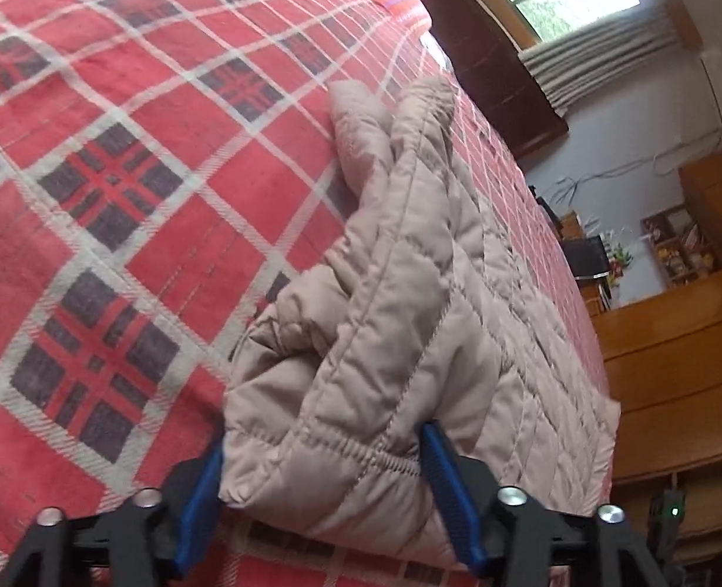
Prompt: At which pixel can you see a red plaid bedspread, and how far away, in cm? Write 'not visible' for anything that's not in the picture.
Response: (x=53, y=179), 9 cm

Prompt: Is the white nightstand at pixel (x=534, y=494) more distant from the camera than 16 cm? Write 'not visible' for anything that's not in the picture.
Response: not visible

Prompt: Checking: how far is point (x=567, y=201) from my camera right now? No need to be exact.
Response: 271 cm.

Prompt: what is the distance from camera to point (x=382, y=532) minus the distance to point (x=160, y=516)
No need to be exact.
Response: 5 cm.

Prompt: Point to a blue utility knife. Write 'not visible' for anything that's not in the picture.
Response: not visible

